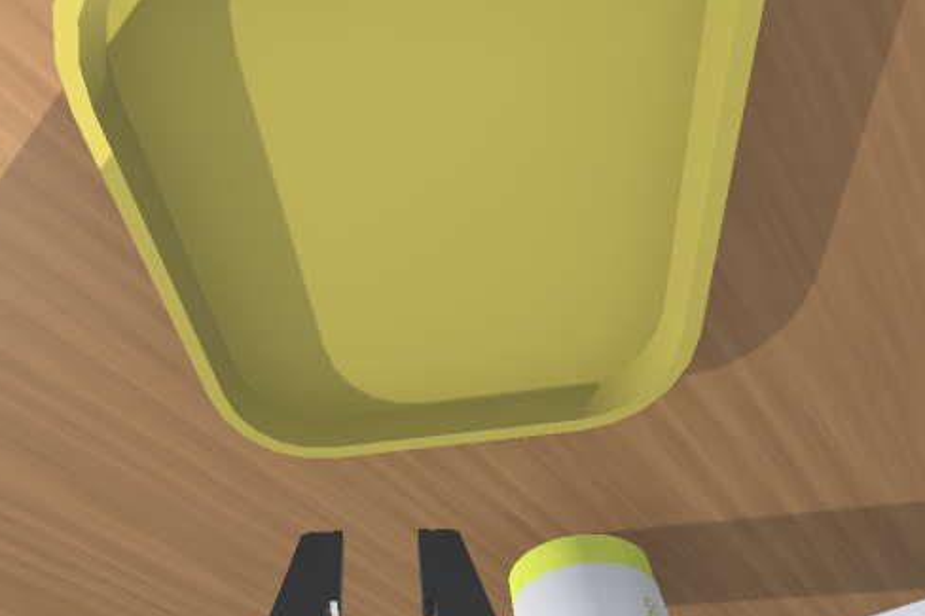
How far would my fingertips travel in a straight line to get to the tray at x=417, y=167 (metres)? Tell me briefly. 0.101 m, roughly.
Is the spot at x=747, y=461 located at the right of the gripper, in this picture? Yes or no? yes
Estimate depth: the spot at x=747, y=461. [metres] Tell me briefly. 0.240 m from the camera.
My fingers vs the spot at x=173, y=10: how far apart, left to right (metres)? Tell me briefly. Around 0.047 m to the left.
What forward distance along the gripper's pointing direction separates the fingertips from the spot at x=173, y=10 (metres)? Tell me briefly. Roughly 0.087 m.
